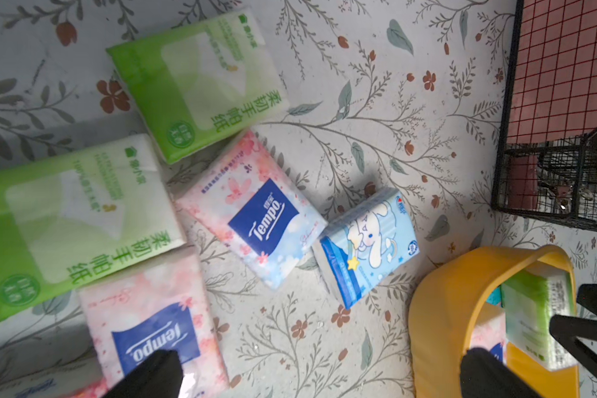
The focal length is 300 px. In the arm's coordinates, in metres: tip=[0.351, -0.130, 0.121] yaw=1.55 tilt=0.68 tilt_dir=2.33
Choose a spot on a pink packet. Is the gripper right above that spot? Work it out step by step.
Pink packet: pixel (145, 308)
Where the gripper would land: (231, 279)
Gap right in the picture ≈ -0.047 m
Gap up in the picture ≈ 0.000 m
Picture right, in the arm's axes = (cos(yaw), sin(yaw)) = (cos(1.55), sin(1.55)) = (0.021, 1.000)
Picture up, in the arm's axes = (-sin(yaw), cos(yaw)) = (-1.000, 0.021)
Move = gap right · picture right + gap up · picture up = -0.047 · (0.021, 1.000) + 0.000 · (-1.000, 0.021) = (-0.001, -0.047) m
New position = tip + move = (0.351, -0.130) + (-0.001, -0.047) = (0.350, -0.177) m
Length of the move = √((-0.001)² + (-0.047)²) = 0.047 m
Lined up (within 0.02 m)? 0.047 ≥ 0.02, so no
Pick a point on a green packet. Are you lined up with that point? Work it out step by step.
Green packet: pixel (62, 219)
Where the gripper would land: (231, 279)
Gap right in the picture ≈ -0.076 m
Gap up in the picture ≈ 0.040 m
Picture right, in the arm's axes = (cos(yaw), sin(yaw)) = (cos(1.55), sin(1.55)) = (0.021, 1.000)
Picture up, in the arm's axes = (-sin(yaw), cos(yaw)) = (-1.000, 0.021)
Move = gap right · picture right + gap up · picture up = -0.076 · (0.021, 1.000) + 0.040 · (-1.000, 0.021) = (-0.042, -0.075) m
New position = tip + move = (0.351, -0.130) + (-0.042, -0.075) = (0.309, -0.205) m
Length of the move = √((-0.042)² + (-0.075)²) = 0.086 m
Lined up (within 0.02 m)? 0.086 ≥ 0.02, so no
